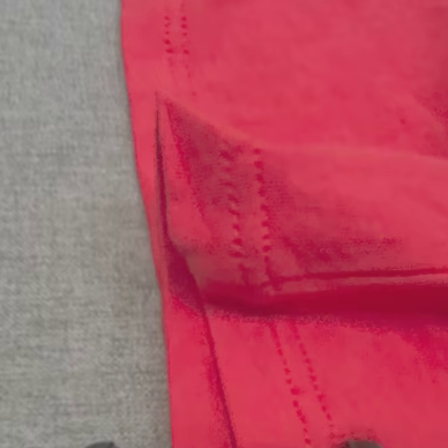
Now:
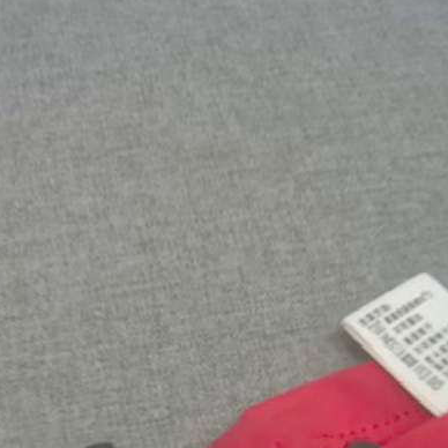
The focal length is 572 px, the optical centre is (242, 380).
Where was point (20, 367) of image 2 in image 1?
[11, 29]
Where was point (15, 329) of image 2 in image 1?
[11, 10]
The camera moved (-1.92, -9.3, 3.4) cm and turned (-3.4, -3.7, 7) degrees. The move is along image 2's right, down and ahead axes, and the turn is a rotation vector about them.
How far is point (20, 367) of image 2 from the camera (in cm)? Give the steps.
Match in image 1: (11, 29)
Lens distortion: too large to triangulate
Depth ≈ 11.5 cm
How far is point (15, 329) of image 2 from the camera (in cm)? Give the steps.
Match in image 1: (11, 10)
Lens distortion: too large to triangulate
Depth ≈ 11.8 cm
